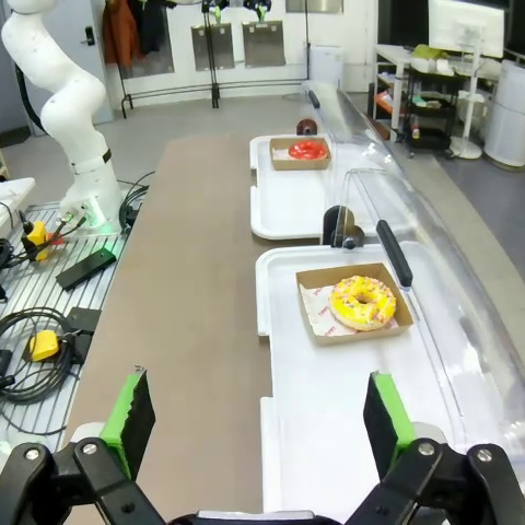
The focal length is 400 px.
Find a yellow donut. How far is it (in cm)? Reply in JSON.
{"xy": [363, 303], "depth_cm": 54.5}
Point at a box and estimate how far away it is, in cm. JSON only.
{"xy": [312, 279], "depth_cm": 59.8}
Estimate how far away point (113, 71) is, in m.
3.61
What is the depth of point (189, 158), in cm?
101.3
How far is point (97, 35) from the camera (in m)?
3.15
